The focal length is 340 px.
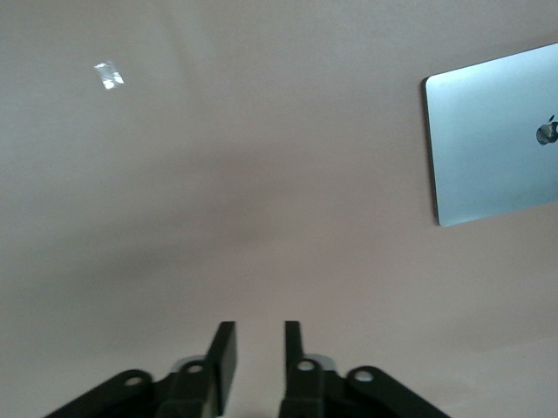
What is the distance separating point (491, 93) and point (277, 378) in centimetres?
54.7

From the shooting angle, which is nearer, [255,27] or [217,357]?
[217,357]

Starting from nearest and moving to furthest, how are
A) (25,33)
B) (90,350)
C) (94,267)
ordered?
(25,33)
(94,267)
(90,350)

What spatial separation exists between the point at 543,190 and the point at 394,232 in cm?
21.5

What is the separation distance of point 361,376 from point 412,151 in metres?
0.402

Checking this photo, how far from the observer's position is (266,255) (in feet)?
1.657

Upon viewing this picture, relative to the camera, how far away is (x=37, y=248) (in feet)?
1.609

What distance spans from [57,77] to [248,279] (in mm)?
366

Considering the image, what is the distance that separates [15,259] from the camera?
49.6 centimetres

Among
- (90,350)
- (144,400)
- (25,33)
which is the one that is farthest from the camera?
(90,350)

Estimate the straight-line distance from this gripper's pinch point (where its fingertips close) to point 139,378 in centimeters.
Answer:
6.6

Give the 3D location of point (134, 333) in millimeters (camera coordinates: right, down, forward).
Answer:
(-240, 199, 549)

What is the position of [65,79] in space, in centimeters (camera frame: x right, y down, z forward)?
(-26.5, -16.4, 41.1)

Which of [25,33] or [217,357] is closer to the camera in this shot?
[217,357]

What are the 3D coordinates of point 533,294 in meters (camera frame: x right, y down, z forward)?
(0.408, 0.133, 0.543)

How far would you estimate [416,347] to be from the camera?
1.888ft

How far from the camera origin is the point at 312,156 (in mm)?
454

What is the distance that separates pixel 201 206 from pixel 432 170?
0.324 m

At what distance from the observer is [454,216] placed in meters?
0.485

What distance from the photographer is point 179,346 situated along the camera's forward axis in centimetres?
56.1

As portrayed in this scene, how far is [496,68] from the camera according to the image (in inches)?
16.33

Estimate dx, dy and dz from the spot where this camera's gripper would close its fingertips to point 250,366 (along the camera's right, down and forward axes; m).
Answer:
(-0.043, 0.203, 0.416)

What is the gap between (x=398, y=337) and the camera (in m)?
0.566

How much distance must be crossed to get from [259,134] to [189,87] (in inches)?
4.07

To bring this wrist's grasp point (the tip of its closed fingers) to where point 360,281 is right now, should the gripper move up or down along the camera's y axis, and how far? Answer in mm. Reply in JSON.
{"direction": "down", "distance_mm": 45}

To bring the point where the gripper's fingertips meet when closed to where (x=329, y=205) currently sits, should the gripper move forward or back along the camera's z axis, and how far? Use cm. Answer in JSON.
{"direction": "forward", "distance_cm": 31.5}

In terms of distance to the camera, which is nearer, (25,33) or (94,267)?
(25,33)
